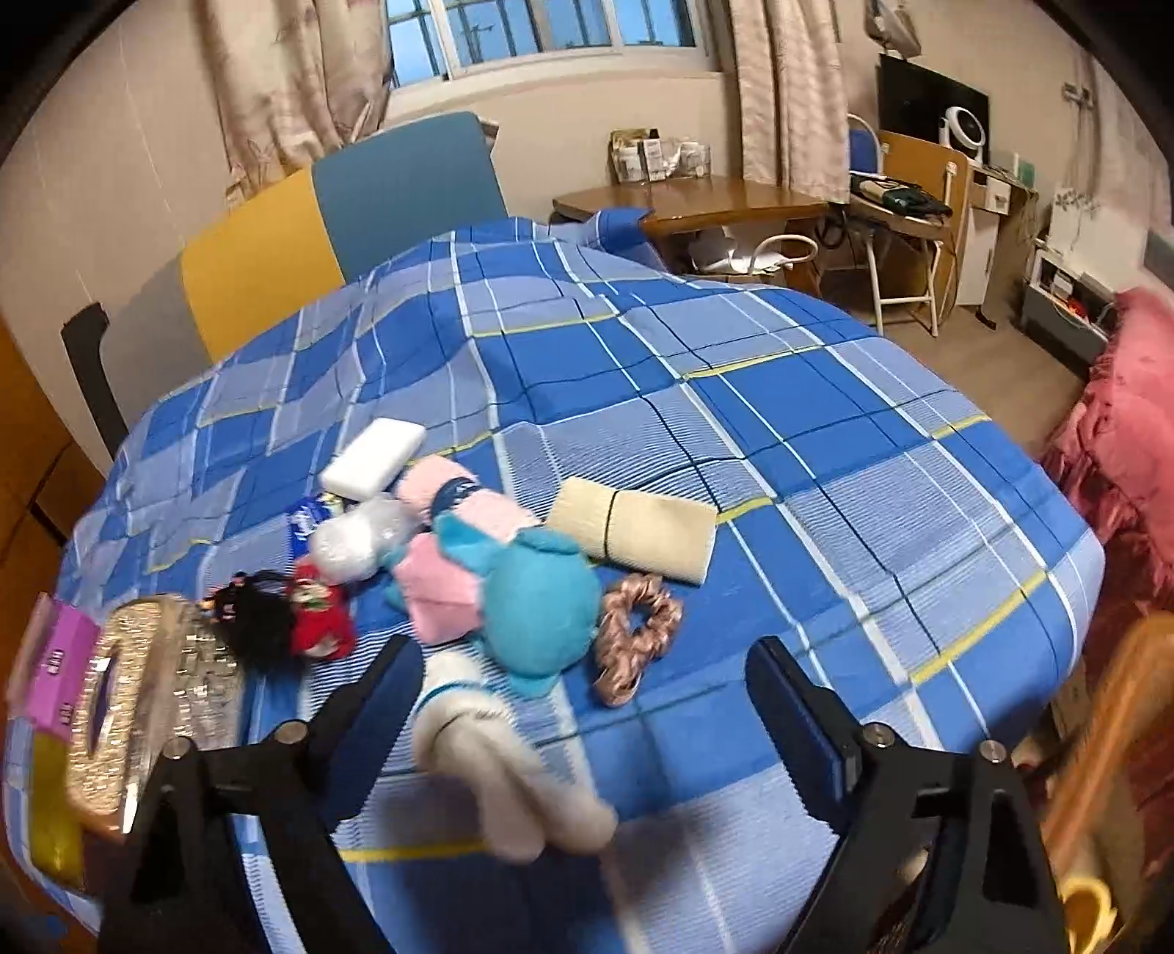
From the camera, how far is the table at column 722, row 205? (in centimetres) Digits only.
74.5
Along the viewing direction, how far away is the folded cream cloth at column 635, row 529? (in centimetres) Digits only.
26.0
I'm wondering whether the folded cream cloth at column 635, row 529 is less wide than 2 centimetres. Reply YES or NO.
NO.
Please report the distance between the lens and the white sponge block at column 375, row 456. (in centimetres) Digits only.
35.5
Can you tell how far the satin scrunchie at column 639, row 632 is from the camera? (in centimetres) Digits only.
22.5
